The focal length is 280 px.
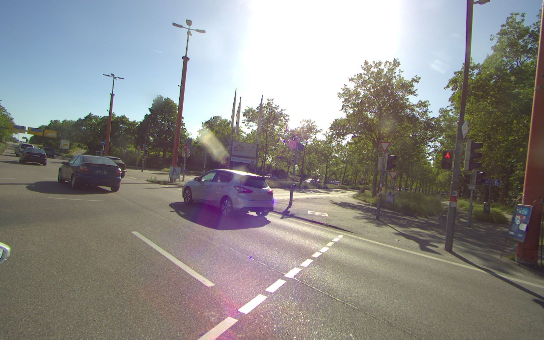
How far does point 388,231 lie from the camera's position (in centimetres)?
1050

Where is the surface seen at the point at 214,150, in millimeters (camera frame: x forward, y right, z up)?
(56507, -11889, 5382)

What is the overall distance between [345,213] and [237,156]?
18596mm

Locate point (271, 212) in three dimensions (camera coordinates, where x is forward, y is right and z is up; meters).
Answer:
(9.15, -0.07, -1.08)

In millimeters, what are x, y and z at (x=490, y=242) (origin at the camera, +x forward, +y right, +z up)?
(11146, 8674, -2472)

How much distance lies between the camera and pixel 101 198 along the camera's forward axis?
974 cm

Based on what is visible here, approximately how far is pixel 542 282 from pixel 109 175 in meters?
13.3

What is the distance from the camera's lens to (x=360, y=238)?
8.52 meters

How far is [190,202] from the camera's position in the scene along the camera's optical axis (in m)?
11.1

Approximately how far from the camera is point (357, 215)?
47.7 ft

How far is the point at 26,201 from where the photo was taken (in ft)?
25.0

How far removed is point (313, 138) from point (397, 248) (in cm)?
4422

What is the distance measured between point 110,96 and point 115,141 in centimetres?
2910

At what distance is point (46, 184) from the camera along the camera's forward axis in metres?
12.0

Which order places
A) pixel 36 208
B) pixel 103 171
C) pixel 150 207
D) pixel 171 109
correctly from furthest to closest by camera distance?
1. pixel 171 109
2. pixel 103 171
3. pixel 150 207
4. pixel 36 208

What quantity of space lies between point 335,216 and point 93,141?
77901 mm

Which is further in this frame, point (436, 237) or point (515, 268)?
point (436, 237)

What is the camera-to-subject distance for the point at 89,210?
746 cm

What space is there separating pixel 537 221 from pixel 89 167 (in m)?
14.4

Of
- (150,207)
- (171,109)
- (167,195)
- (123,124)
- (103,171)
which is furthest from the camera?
(123,124)

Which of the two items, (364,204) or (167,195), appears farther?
(364,204)

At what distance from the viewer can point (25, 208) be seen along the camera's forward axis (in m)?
6.72

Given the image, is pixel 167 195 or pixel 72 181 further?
pixel 167 195
